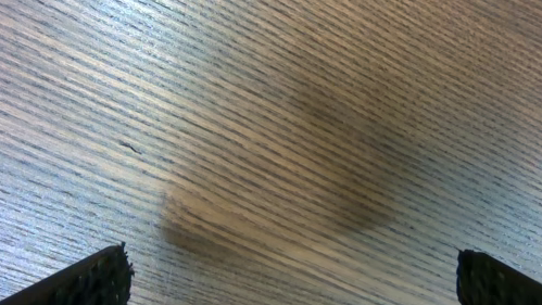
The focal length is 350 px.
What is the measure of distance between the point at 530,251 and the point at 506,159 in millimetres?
36

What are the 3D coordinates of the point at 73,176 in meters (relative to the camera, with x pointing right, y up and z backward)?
(-0.061, -0.007, -0.114)

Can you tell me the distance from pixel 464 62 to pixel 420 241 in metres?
0.061

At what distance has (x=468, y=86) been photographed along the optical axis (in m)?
0.107

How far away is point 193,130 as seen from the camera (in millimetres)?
111

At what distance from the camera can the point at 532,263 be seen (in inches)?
4.65

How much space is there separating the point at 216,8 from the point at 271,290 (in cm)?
9.2

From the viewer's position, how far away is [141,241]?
0.118 m

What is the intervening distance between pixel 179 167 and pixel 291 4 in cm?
6.0

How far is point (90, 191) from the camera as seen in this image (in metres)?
0.115

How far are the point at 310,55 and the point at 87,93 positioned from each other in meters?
0.068

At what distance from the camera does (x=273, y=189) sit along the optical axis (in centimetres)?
11.4

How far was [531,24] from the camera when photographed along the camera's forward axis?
0.338 feet

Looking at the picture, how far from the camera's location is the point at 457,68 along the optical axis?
0.106 m

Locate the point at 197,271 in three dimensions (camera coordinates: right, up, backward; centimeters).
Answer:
(-2.4, -3.9, -12.0)

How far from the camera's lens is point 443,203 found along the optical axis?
0.375ft

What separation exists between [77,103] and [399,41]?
99 mm

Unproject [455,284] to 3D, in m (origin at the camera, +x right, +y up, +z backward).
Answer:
(0.065, -0.047, -0.120)
